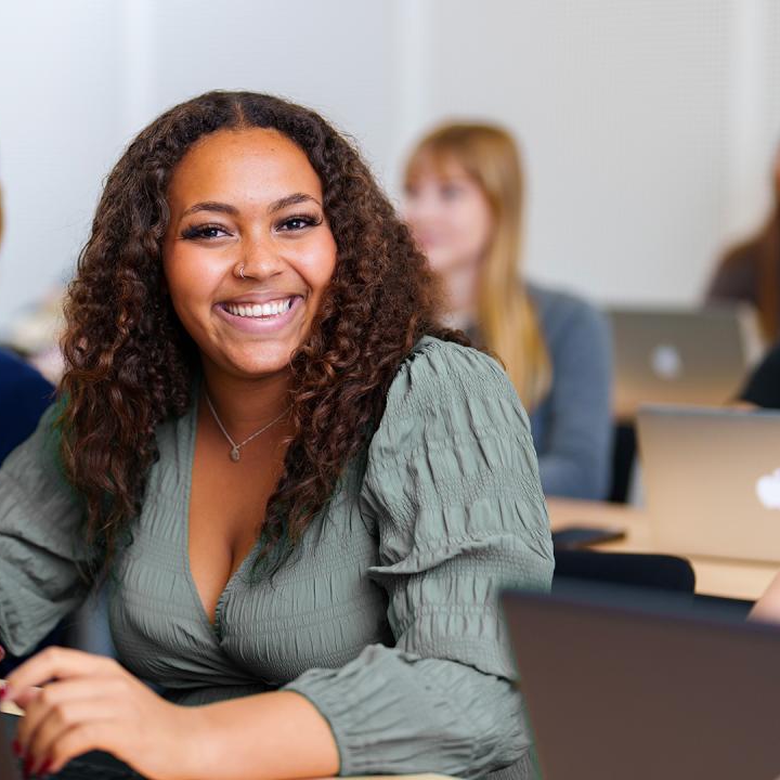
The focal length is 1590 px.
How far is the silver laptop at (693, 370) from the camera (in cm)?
417.6
